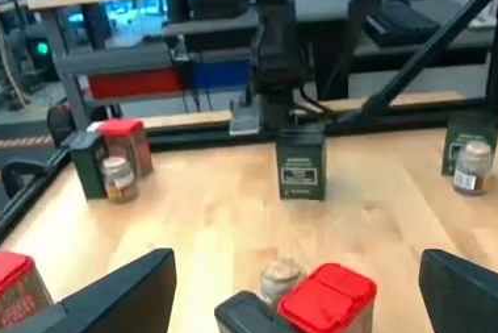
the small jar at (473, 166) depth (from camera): 50.9cm
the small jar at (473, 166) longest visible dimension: 6.5cm
